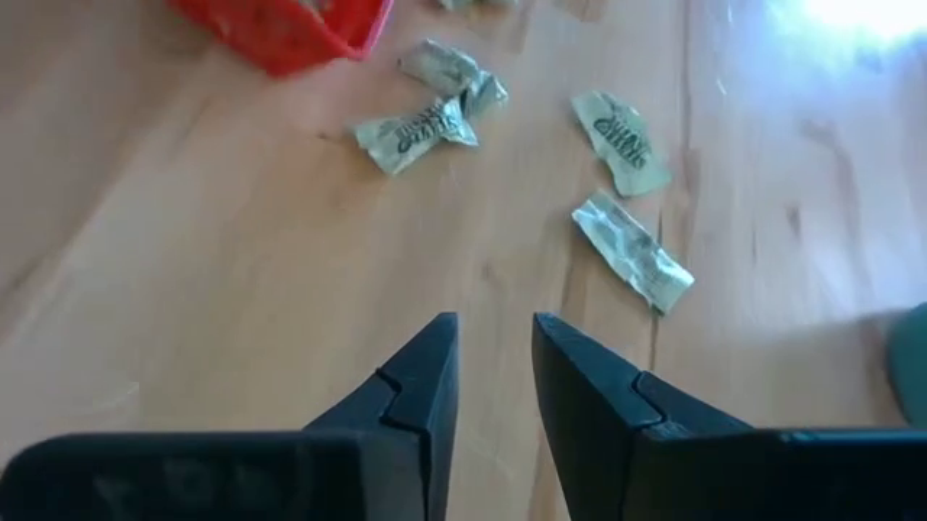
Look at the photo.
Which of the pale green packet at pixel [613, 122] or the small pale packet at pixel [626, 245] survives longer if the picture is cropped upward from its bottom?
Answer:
the pale green packet
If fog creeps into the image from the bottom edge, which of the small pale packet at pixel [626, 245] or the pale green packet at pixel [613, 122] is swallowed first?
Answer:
the small pale packet
